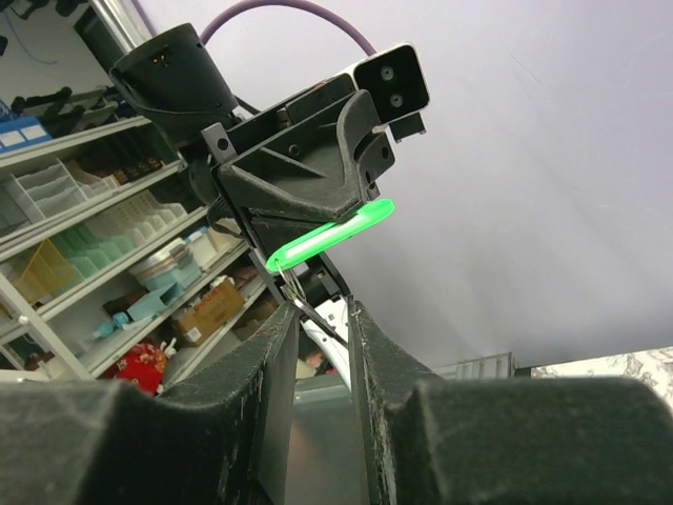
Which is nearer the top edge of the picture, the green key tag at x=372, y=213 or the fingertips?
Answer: The green key tag at x=372, y=213.
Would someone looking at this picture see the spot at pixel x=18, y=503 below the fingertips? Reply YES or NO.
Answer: YES.
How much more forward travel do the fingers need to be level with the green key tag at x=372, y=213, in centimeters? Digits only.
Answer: 2.3
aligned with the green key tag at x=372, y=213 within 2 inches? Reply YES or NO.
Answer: YES.
